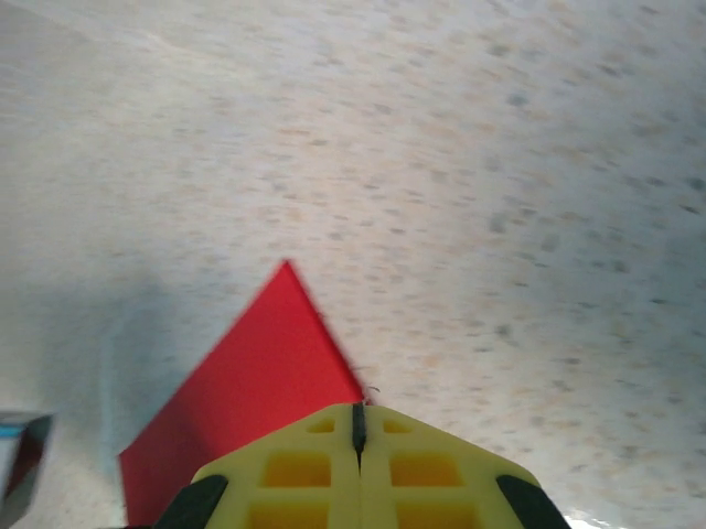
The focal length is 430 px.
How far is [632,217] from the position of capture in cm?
10.8

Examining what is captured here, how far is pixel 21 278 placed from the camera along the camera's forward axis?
1.366ft

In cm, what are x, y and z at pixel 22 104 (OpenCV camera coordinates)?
(-32.8, -16.3, 42.2)

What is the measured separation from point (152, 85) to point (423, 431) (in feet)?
0.88

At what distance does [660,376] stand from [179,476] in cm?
23.2

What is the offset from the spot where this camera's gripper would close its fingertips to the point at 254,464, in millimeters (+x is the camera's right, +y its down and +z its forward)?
(-17, -4, -26)

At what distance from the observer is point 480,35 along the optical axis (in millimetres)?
133

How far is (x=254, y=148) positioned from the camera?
0.654ft

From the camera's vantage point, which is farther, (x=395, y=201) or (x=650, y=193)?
(x=395, y=201)

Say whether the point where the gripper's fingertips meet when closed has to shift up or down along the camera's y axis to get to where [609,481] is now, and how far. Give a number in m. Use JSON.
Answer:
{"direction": "down", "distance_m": 0.020}

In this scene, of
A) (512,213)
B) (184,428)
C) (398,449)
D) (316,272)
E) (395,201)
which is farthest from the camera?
(184,428)

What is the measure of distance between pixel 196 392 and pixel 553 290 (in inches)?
7.22

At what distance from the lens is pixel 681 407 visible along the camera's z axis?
101 millimetres

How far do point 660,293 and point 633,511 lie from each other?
0.06 metres

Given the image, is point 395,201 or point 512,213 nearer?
point 512,213

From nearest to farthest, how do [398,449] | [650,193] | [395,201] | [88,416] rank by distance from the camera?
1. [398,449]
2. [650,193]
3. [395,201]
4. [88,416]

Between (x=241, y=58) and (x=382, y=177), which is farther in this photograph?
(x=241, y=58)

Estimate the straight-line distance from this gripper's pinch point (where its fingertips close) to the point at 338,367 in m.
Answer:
0.07

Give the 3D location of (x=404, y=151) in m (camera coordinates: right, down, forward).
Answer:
(0.017, -0.041, 0.150)

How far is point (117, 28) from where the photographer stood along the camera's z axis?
0.29 m

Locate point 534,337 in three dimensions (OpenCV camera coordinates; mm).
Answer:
(51, 20, 122)

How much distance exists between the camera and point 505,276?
0.13 meters

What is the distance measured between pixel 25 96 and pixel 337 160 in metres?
0.42

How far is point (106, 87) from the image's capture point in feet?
0.99

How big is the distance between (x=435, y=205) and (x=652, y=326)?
0.227ft

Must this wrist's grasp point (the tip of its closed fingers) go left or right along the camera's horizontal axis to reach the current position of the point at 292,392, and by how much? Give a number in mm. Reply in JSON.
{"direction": "left", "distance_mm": 27}

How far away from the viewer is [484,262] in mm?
131
